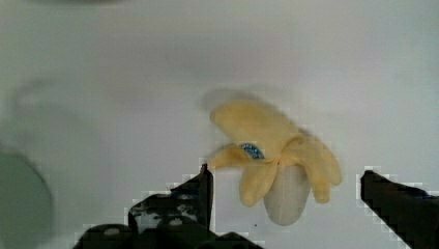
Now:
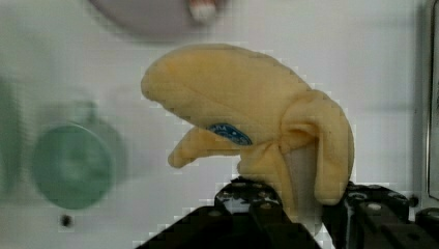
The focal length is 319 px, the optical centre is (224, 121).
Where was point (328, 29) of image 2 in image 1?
out of view
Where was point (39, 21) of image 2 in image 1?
out of view
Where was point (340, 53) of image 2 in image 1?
out of view
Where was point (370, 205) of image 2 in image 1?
on the gripper
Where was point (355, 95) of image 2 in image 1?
out of view
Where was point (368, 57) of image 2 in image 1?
out of view
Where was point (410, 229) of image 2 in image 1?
on the gripper
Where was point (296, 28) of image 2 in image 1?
out of view
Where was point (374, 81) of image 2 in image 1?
out of view
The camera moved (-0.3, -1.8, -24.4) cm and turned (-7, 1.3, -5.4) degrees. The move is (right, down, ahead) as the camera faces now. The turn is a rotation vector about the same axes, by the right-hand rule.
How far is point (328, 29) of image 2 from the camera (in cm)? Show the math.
Same point in image 1: out of view, so can't triangulate
Estimated depth ≈ 48.1 cm
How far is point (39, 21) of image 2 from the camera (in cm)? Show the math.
Same point in image 1: out of view, so can't triangulate
Estimated depth ≈ 50.8 cm
